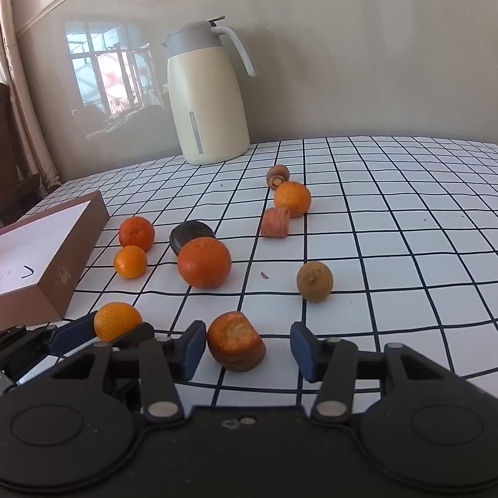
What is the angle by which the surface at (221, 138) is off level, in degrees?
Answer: 89°
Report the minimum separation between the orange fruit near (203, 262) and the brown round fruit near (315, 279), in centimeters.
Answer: 5 cm
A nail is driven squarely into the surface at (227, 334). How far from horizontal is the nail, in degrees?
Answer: 71°
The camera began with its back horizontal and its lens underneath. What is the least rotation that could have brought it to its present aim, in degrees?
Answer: 56°
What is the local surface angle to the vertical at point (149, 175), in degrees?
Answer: 90°
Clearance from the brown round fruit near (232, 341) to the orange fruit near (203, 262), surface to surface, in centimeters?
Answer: 6 cm
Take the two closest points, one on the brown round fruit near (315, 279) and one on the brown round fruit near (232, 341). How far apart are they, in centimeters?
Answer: 5 cm
